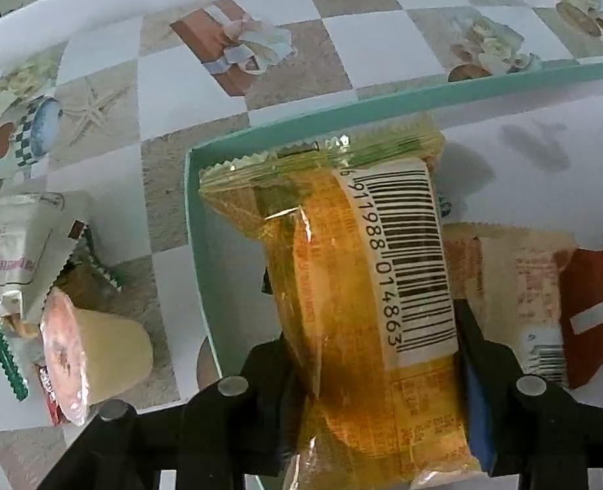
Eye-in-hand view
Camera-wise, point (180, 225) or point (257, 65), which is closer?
point (180, 225)
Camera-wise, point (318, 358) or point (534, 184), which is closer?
point (318, 358)
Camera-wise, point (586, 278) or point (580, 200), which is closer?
point (586, 278)
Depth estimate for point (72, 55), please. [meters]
0.230 m
